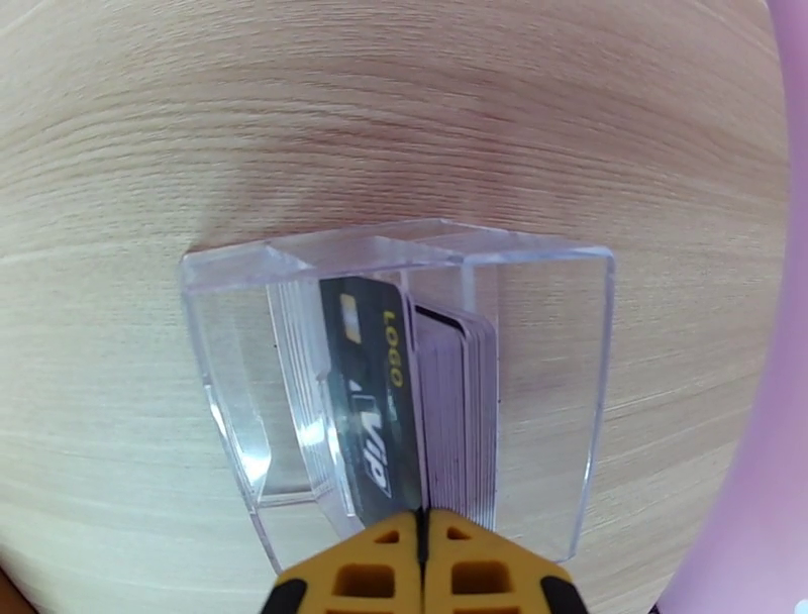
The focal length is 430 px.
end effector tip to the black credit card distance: 5 cm.
